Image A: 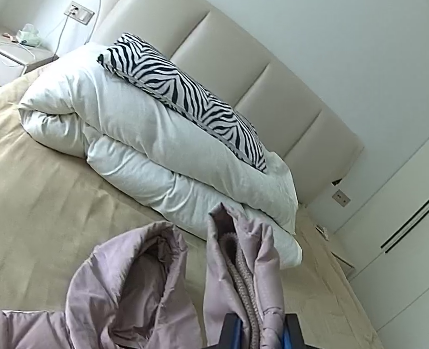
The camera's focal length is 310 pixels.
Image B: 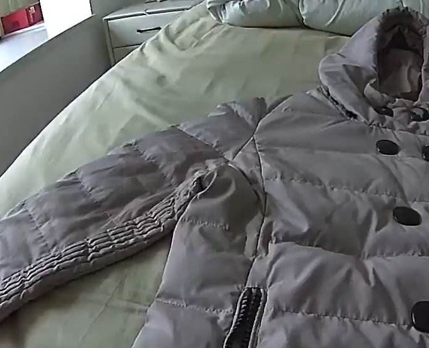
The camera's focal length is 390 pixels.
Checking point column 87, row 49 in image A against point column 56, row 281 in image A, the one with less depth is point column 56, row 281 in image A.
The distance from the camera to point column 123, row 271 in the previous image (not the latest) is 0.48 metres.
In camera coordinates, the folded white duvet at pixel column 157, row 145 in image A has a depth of 0.78 metres.
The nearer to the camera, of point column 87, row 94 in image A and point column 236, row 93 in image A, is point column 87, row 94 in image A.
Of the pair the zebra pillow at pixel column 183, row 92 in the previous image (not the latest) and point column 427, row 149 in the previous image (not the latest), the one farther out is point column 427, row 149 in the previous image (not the latest).
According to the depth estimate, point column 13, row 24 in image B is 1.88 metres from the camera.
